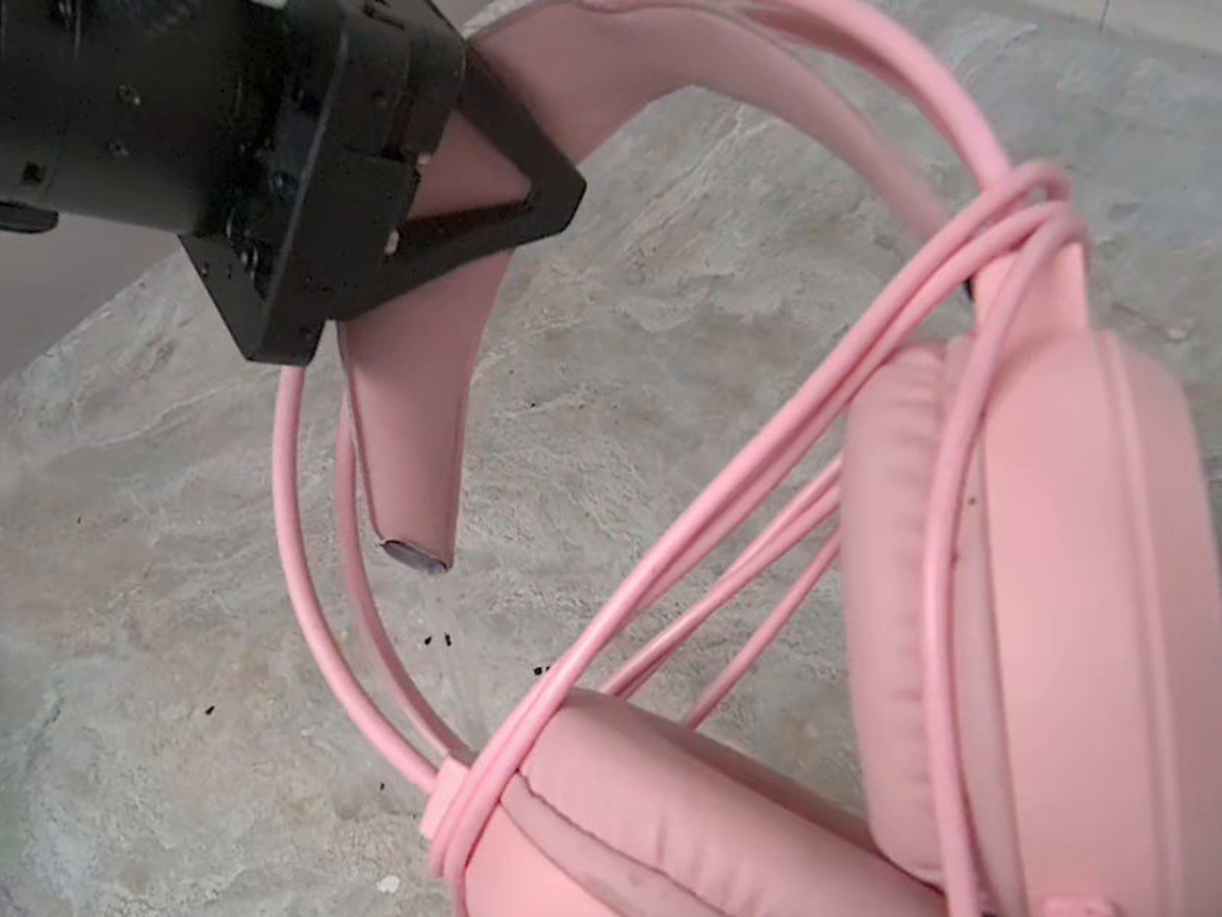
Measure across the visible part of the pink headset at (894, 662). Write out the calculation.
Actual size ≈ 12.3 cm
Edge pixels: (427, 802), (1217, 567)
Size in the image = √((1217 − 427)² + (802 − 567)²) = 824 px
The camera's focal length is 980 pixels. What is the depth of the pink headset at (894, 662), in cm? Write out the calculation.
Depth = focal length × actual size / size in the image = 980 × 12.3 / 824 = 14.6 cm
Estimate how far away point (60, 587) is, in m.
0.51
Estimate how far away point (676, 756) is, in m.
0.16
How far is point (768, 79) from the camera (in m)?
0.21
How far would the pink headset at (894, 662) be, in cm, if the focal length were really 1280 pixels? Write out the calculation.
Depth = focal length × actual size / size in the image = 1280 × 12.3 / 824 = 19.1 cm
